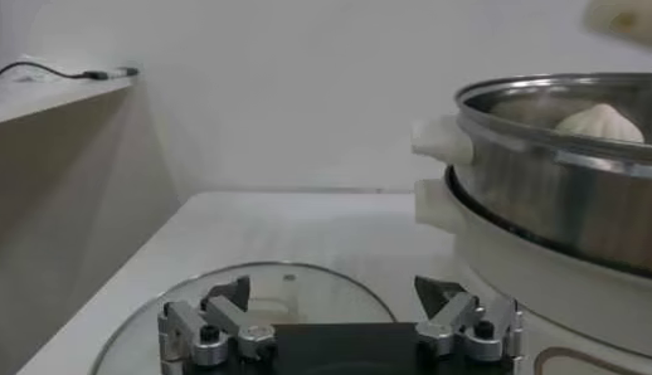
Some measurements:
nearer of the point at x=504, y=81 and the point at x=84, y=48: the point at x=504, y=81
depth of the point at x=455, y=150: 31.5 centimeters
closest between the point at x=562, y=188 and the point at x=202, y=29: the point at x=562, y=188
